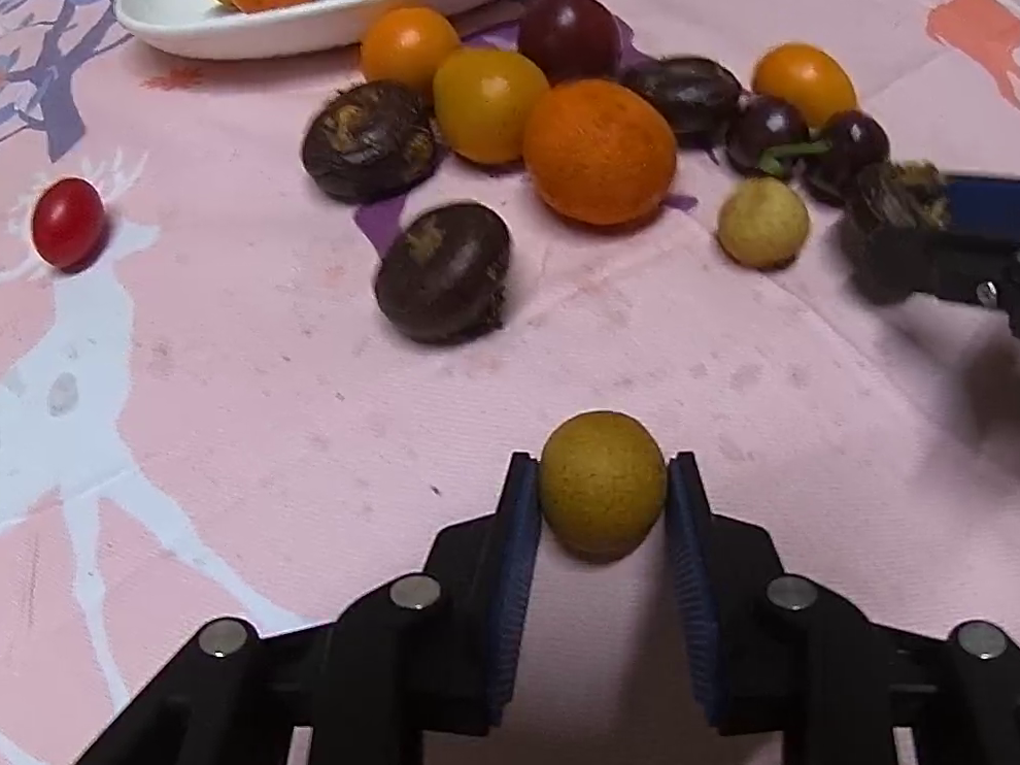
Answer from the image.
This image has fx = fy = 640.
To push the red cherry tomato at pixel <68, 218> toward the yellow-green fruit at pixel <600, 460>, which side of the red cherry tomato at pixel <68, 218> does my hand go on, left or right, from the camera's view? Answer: left
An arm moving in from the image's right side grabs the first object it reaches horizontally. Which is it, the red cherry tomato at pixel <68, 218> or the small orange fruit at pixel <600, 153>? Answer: the small orange fruit
